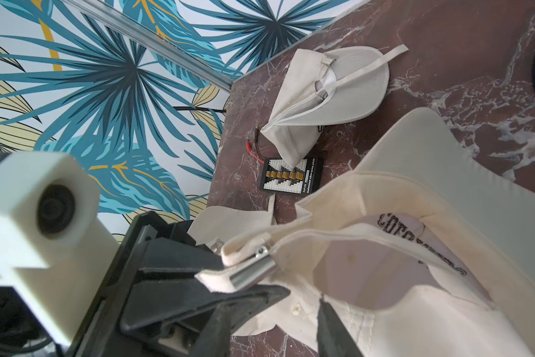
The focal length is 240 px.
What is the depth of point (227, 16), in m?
0.553
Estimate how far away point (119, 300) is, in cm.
12.0
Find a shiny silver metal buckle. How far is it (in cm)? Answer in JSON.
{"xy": [254, 265], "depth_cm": 11.2}
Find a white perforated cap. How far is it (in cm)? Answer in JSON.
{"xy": [334, 85], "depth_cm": 38.1}
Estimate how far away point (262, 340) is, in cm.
42.1
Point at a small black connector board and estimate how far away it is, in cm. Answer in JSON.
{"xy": [291, 178], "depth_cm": 43.6}
